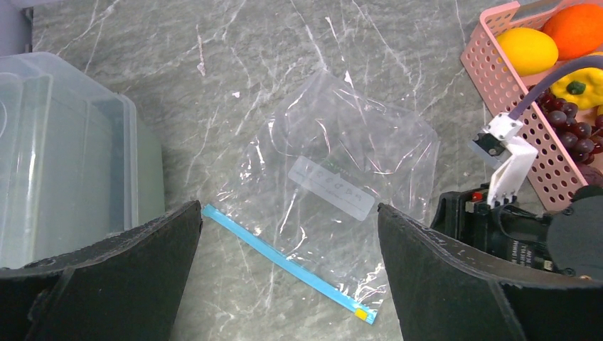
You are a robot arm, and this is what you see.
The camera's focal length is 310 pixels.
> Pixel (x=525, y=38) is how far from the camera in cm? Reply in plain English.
The depth of pixel (x=525, y=38) is 43.3 centimeters.
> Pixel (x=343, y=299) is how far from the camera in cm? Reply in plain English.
The depth of pixel (x=343, y=299) is 38.9 centimeters.
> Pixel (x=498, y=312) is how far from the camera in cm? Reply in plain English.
The depth of pixel (x=498, y=312) is 5.8 centimeters.
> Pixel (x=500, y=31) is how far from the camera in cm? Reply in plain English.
The depth of pixel (x=500, y=31) is 46.0 centimeters.
